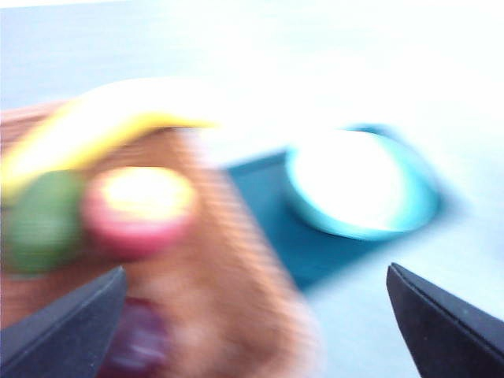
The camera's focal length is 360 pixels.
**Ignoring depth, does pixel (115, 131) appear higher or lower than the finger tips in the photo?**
Higher.

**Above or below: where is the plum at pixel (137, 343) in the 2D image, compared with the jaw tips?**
Below.

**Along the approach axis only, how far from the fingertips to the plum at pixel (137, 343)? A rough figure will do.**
Around 0.06 m.

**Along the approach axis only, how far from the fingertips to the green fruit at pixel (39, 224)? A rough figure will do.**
Around 0.12 m.

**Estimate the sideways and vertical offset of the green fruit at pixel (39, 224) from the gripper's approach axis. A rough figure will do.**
Left by 0.15 m; down by 0.04 m.

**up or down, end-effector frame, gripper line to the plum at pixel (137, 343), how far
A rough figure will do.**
Down by 0.09 m.

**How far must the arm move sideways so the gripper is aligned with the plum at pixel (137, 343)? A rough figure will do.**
Left by 0.07 m.

